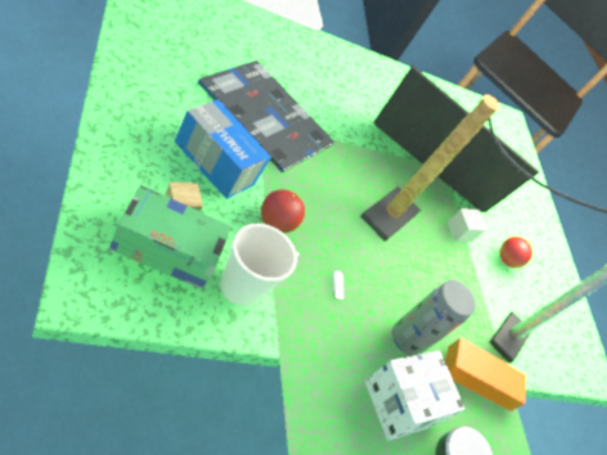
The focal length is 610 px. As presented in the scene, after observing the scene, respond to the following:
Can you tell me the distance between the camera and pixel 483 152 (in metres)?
1.119

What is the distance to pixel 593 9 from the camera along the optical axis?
7.454ft

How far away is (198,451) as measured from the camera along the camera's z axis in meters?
1.454

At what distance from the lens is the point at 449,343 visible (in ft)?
3.269

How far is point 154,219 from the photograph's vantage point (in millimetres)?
819

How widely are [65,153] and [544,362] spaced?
1.396 meters

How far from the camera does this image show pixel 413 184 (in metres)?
1.035

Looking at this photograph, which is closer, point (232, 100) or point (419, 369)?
point (419, 369)

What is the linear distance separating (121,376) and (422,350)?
85.3 centimetres

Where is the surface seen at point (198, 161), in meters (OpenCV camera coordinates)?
(-0.163, -0.102, 0.977)

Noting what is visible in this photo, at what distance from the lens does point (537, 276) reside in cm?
120.5

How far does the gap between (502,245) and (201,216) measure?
2.024ft

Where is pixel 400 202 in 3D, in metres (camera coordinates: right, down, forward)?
(0.173, -0.044, 1.068)

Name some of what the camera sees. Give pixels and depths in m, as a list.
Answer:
- cup [261,259]: 0.885 m
- block [486,374]: 0.941 m
- box [170,236]: 0.815 m

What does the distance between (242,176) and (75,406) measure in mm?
790

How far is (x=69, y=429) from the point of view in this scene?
137.2 cm

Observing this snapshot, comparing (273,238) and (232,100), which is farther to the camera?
(232,100)

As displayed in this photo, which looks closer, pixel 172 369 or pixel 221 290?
pixel 221 290
